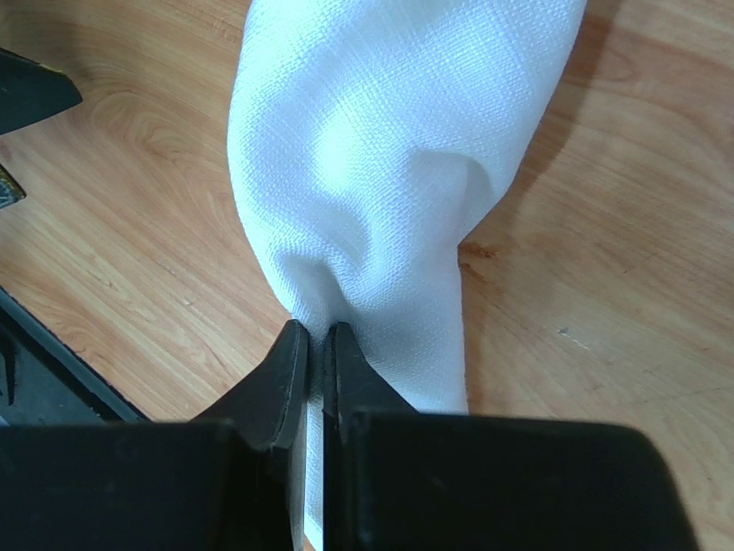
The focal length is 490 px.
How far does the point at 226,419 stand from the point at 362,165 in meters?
0.072

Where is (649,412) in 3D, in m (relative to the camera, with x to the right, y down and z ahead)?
(0.081, 0.040, 0.151)

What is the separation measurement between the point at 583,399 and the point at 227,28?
0.550 ft

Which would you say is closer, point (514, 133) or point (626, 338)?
point (514, 133)

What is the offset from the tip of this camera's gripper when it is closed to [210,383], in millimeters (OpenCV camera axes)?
(-64, 39, 98)

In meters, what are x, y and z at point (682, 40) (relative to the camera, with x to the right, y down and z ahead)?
(0.069, -0.052, 0.116)

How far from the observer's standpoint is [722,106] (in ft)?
0.384

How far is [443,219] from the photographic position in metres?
0.132

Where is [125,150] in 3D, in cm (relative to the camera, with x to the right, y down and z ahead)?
(-10.9, -5.6, 21.1)

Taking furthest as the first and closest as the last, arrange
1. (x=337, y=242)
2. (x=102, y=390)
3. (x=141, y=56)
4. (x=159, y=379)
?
(x=102, y=390), (x=159, y=379), (x=141, y=56), (x=337, y=242)

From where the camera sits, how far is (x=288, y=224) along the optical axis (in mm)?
128

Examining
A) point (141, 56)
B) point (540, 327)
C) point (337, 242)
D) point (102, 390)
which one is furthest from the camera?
point (102, 390)

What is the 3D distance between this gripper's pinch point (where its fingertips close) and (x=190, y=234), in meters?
0.095

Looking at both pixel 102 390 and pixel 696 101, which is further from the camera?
pixel 102 390

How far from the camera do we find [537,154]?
0.451 ft

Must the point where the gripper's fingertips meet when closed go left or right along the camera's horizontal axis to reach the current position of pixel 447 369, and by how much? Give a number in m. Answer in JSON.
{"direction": "right", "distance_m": 0.040}

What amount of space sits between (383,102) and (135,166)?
0.467 feet

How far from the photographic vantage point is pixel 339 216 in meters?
0.127

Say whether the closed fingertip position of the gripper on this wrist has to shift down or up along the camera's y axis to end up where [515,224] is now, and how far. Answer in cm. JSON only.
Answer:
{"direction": "up", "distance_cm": 3.1}

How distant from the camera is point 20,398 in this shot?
0.367 meters

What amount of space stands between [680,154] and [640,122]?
1.2cm

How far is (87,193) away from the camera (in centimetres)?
23.6

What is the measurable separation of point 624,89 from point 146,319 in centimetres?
23.1

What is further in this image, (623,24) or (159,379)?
(159,379)

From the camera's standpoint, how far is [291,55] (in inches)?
4.50

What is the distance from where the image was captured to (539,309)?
15.4 cm

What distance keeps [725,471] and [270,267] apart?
13.9cm
